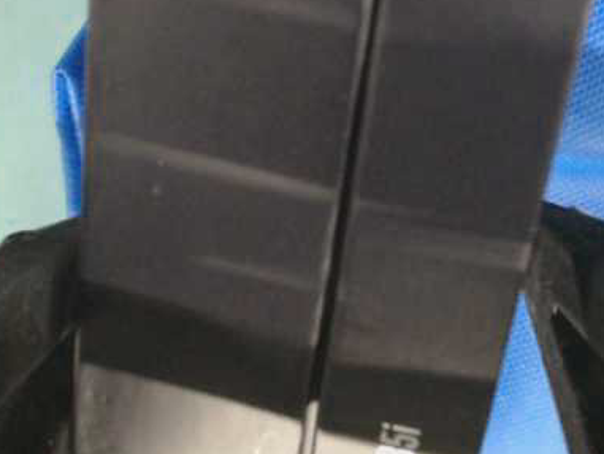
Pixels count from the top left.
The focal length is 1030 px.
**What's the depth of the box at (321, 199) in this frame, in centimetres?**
Around 11.7 cm.

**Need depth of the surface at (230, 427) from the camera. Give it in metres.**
Around 0.146 m.

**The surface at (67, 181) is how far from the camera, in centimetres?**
The depth is 18.9 cm.

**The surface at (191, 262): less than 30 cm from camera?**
yes

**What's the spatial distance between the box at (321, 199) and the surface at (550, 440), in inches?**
Looks like 4.8 in.

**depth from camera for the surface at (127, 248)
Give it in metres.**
About 0.136 m.

